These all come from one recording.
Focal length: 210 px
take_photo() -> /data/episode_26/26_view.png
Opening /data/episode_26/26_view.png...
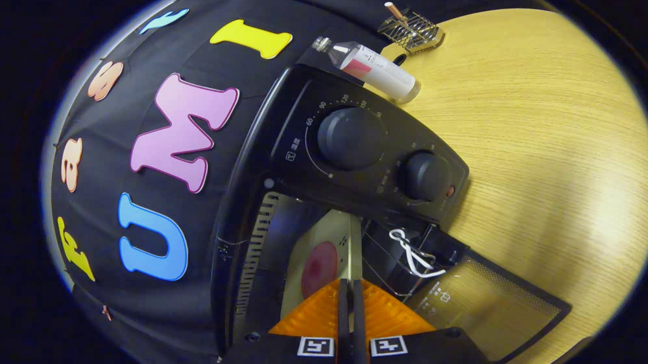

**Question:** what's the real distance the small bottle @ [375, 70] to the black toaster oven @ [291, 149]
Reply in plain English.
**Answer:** Around 0.276 m.

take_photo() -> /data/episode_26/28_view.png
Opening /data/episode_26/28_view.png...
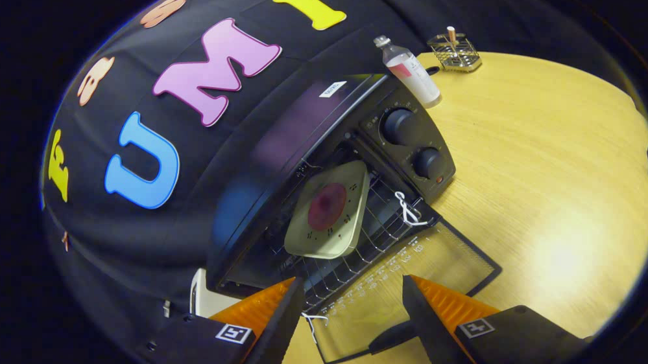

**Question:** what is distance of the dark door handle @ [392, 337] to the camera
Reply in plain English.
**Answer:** 0.199 m, roughly.

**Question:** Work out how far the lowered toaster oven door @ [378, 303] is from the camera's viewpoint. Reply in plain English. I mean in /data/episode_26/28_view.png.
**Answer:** The lowered toaster oven door @ [378, 303] sits about 0.246 m away.

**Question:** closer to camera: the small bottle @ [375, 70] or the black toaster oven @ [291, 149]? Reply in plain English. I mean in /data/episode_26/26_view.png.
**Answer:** I'd say the black toaster oven.

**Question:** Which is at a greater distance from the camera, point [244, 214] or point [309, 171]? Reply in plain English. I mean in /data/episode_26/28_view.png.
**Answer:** Point [244, 214] lies farther out.

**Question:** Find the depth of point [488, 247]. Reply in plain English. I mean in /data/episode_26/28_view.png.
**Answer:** Maybe 0.187 m.

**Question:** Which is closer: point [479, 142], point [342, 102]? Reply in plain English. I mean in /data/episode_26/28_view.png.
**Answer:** Point [342, 102] is in front.

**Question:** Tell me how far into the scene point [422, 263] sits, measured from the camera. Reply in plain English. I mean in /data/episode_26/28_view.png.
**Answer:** Somewhere near 0.241 m.

